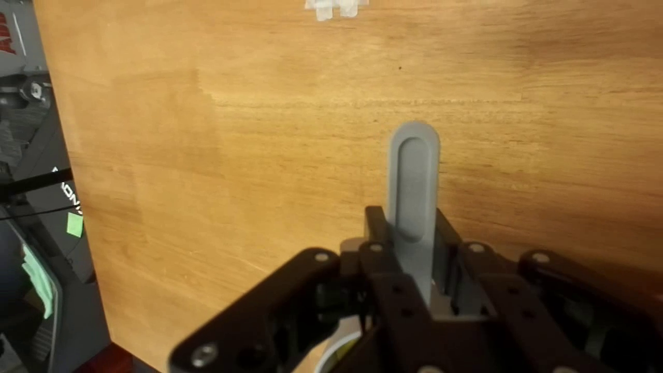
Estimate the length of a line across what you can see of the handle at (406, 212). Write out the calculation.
Actual span ≈ 1.9 cm
Edges: (387, 212), (436, 214)
Span in the image = √((436 − 387)² + (214 − 212)²) = 49 px
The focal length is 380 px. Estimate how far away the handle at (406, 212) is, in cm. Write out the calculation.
Distance = focal length × actual span ÷ span in the image = 380 × 1.9 ÷ 49 = 14.7 cm
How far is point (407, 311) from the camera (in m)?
0.09
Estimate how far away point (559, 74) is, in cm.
19.3
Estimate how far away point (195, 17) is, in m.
0.32
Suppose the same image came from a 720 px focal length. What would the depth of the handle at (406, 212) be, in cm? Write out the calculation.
Distance = focal length × actual span ÷ span in the image = 720 × 1.9 ÷ 49 = 27.9 cm
